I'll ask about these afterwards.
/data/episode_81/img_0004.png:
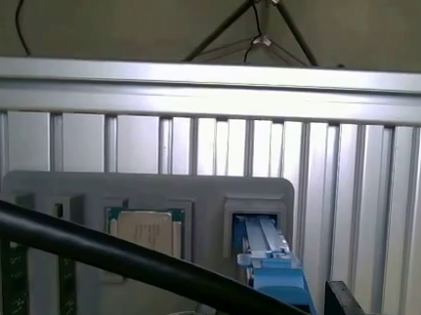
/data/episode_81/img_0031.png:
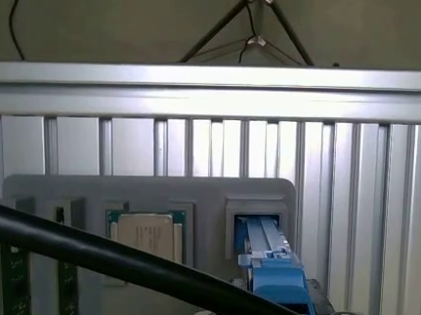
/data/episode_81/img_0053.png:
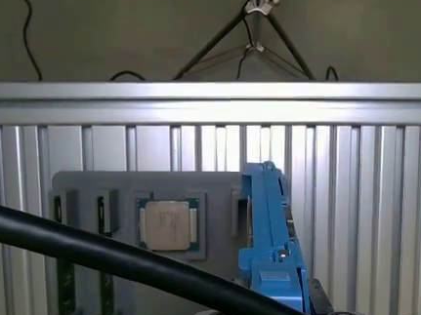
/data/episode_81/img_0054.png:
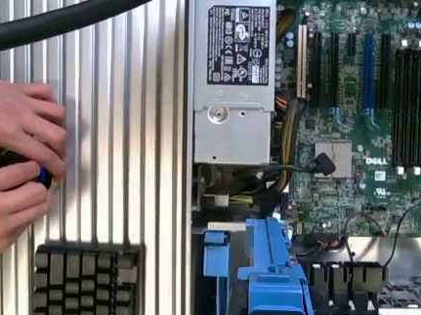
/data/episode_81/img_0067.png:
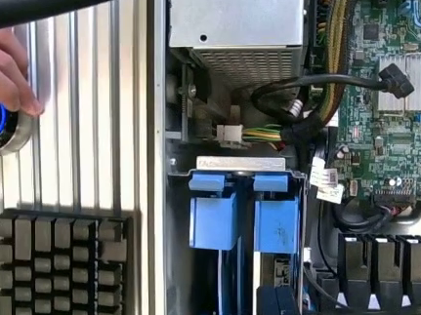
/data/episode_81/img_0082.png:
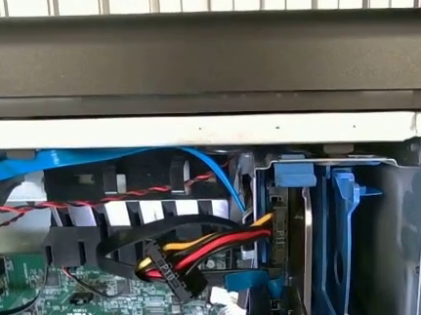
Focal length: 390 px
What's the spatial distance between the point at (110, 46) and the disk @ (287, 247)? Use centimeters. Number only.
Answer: 10.6
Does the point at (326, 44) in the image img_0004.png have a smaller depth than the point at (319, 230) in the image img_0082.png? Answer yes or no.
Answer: no
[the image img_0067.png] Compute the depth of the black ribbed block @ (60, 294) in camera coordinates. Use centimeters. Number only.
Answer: 35.0
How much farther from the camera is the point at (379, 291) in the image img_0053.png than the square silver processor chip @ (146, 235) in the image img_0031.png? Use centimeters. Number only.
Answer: 7.1
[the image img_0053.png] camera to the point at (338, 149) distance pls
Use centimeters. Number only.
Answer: 33.6
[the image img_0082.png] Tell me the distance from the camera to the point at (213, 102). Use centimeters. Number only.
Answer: 14.3
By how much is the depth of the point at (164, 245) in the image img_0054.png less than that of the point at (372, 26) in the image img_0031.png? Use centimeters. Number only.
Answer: 64.4
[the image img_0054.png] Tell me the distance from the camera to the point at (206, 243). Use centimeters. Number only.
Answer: 32.8
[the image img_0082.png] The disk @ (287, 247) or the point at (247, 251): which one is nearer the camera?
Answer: disk @ (287, 247)
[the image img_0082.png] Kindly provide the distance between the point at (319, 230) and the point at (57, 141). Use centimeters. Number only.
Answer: 12.9
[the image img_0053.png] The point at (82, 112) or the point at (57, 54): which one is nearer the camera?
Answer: point at (82, 112)
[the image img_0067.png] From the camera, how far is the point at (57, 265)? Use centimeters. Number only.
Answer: 34.9
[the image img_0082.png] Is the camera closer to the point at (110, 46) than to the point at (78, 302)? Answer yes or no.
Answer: yes
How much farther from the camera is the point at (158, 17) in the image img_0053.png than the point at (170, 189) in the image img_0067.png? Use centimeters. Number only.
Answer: 102.1
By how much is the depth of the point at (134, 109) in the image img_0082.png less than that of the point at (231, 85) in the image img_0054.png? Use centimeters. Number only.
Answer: 17.6
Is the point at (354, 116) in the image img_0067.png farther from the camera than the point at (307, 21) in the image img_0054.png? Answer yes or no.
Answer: no
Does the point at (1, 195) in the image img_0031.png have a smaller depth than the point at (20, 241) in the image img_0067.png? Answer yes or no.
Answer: yes
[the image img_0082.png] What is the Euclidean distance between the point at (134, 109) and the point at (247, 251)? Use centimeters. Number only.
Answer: 11.1
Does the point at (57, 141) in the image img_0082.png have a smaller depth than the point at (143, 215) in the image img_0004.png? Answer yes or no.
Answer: yes
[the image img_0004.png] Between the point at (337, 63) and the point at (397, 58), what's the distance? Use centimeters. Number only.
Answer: 18.2
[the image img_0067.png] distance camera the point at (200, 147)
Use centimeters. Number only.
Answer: 22.6
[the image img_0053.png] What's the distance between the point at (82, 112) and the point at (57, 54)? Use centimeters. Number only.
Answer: 98.3
